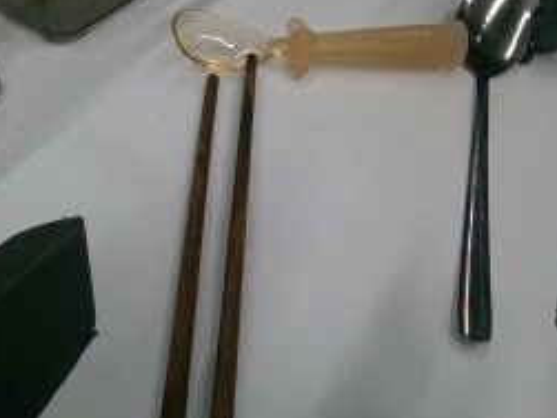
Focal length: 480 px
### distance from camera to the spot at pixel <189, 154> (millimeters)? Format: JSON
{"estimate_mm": 180}

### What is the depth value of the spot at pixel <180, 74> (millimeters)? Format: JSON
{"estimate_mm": 204}

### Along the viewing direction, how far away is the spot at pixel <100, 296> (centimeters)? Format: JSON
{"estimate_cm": 14.4}

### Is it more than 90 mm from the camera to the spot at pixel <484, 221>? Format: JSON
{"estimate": true}

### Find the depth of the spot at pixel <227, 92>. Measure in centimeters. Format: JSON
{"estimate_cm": 20.1}

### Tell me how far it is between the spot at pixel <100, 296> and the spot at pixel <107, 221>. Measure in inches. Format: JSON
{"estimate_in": 1.1}

